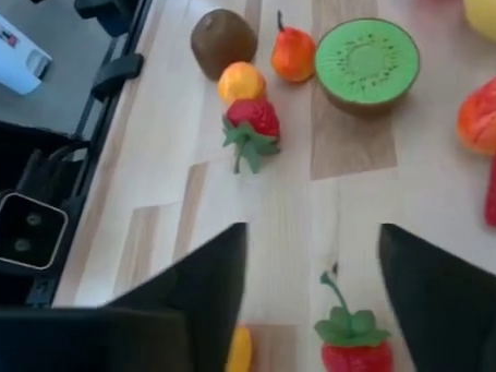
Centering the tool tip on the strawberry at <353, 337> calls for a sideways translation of 2 centimeters right.
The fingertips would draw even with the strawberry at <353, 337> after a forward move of 1 centimeter.
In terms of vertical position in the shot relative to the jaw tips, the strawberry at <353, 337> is further down.
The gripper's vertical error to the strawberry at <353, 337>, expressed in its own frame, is 5 centimeters down.
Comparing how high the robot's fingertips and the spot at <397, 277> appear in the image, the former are higher.
